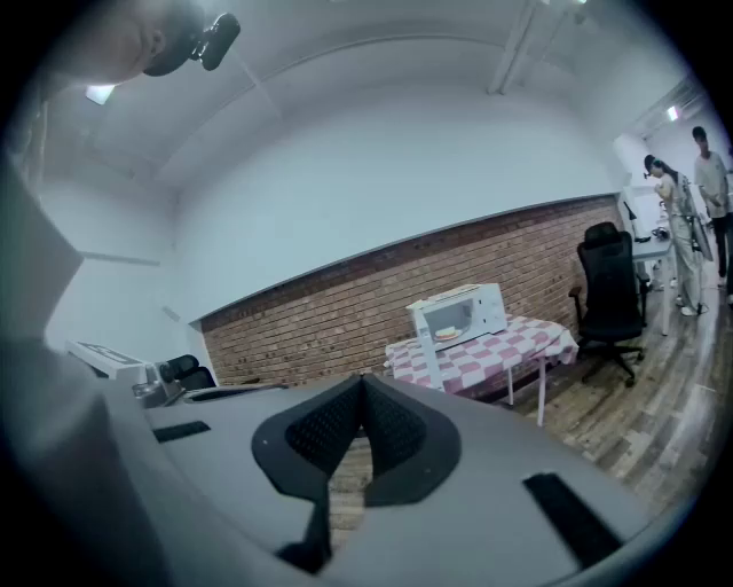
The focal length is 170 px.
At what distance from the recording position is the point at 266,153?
115.9 centimetres

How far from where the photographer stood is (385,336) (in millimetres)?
1220

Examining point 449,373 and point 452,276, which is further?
point 452,276

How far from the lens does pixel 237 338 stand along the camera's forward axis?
1.334 metres

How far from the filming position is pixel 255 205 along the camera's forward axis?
1.165m

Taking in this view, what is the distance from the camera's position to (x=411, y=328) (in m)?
1.204

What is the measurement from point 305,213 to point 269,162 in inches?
26.51

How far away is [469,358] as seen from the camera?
0.664 metres

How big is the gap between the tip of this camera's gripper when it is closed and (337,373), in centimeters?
129.7

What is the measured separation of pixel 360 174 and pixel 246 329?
5.088 ft

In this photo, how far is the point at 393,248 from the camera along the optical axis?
122.1cm

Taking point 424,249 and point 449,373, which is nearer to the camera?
point 449,373

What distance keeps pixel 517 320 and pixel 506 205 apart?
86.9 cm

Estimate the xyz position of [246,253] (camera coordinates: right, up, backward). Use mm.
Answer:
(-925, 292, -1169)

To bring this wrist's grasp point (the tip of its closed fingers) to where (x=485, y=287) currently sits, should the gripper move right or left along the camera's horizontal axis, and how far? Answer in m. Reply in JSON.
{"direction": "right", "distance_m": 0.607}

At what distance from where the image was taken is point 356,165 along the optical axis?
1098 millimetres

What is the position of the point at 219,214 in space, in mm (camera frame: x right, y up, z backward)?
(-1320, 688, -1201)

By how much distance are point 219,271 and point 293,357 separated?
0.961 metres

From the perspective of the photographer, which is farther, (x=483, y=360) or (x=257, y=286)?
(x=257, y=286)

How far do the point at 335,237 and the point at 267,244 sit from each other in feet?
1.713

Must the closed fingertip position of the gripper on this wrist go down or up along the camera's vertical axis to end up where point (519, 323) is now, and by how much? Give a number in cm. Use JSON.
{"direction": "down", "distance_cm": 11.9}

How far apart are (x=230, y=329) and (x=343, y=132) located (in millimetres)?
1968

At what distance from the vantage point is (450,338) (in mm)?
833

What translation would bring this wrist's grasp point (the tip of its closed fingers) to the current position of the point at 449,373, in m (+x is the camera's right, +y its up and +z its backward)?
(0.338, -0.273, -0.511)

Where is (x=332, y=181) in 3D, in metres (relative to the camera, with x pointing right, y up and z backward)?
(-0.243, 0.790, -1.111)
